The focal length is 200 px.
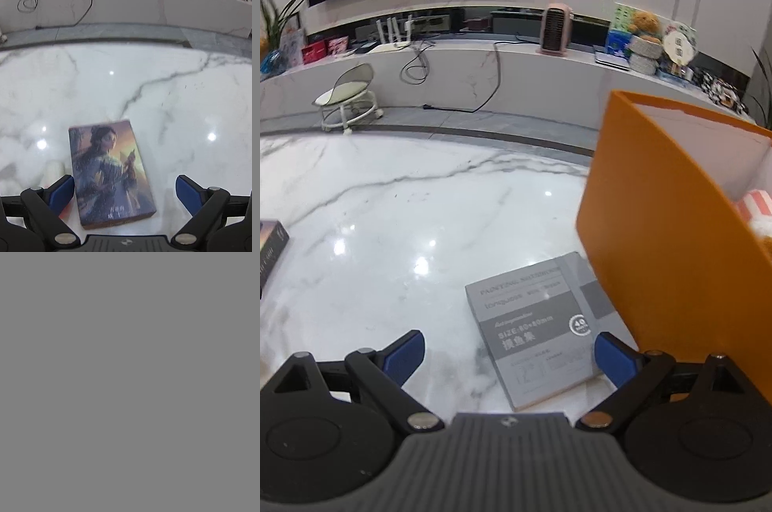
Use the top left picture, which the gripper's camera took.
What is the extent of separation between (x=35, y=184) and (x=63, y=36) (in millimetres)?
1131

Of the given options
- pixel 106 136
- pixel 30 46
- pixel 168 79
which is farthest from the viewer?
pixel 30 46

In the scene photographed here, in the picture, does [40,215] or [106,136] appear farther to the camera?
[106,136]

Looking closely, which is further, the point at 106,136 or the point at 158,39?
the point at 158,39

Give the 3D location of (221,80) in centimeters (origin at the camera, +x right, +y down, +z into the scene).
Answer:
(14.5, -7.0, 28.3)

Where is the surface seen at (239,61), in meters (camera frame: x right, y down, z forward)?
(0.212, -0.122, 0.328)

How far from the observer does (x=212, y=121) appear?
0.758 feet

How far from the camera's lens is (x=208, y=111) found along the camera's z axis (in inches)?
9.46

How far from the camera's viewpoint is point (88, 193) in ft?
0.48

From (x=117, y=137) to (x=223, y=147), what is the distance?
121mm

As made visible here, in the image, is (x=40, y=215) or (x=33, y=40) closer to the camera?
(x=40, y=215)

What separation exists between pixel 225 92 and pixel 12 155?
11.14 inches

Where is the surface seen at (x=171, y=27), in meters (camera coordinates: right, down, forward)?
(0.305, -0.671, 1.255)

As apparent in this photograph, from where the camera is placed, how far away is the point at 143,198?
0.484ft

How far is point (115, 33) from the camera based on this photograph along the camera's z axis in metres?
1.13

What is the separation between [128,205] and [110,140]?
0.06 m

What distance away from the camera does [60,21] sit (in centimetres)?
114.9

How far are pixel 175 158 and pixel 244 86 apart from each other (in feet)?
0.62

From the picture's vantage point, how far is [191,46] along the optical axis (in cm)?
111.4

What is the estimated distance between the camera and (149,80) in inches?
10.45

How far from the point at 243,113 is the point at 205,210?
215 millimetres

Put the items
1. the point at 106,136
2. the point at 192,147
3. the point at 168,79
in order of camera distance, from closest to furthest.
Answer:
1. the point at 106,136
2. the point at 192,147
3. the point at 168,79

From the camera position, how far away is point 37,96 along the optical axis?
23.6 cm
